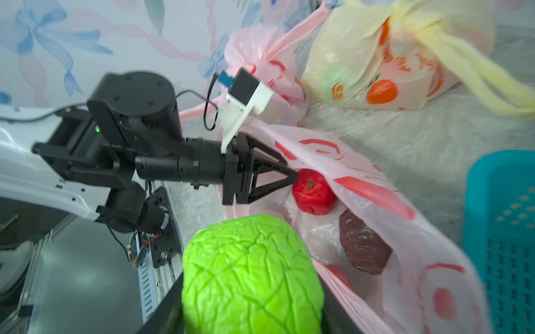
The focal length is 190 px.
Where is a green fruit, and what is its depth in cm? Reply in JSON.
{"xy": [253, 290], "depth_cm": 5.8}
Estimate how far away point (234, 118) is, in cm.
21.1
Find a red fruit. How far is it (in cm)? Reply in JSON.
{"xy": [315, 196], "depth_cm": 27.6}
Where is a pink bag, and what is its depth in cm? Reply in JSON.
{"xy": [259, 50], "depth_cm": 36.4}
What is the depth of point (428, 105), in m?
0.33
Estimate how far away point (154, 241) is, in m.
0.44
